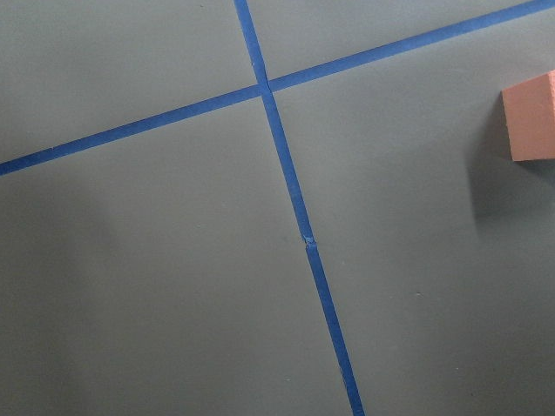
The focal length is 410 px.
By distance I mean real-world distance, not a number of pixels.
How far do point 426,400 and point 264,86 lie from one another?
304 millimetres

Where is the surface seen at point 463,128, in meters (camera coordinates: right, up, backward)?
(0.152, 0.065, -0.331)

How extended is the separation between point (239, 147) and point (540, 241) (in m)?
0.26

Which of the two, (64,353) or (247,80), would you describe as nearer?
(247,80)

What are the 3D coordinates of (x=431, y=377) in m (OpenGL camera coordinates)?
(0.134, -0.147, -0.350)

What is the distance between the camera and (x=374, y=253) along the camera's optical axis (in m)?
0.34

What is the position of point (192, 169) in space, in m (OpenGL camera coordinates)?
(-0.072, 0.033, -0.343)

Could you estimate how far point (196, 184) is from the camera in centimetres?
34.4

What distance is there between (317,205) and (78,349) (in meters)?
0.25

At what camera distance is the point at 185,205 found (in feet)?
1.13

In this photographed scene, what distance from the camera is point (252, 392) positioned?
358mm

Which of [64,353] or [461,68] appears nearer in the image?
[461,68]

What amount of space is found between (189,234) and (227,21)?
179mm

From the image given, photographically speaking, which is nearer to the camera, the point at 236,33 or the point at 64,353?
the point at 236,33

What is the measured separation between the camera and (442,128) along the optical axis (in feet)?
1.09

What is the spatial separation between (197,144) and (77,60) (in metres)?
0.12

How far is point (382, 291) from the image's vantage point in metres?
0.34

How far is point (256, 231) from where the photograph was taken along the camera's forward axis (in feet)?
1.13

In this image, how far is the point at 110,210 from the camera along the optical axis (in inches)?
13.72

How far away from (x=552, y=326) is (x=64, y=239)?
1.397 feet

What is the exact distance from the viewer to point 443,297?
1.128 feet
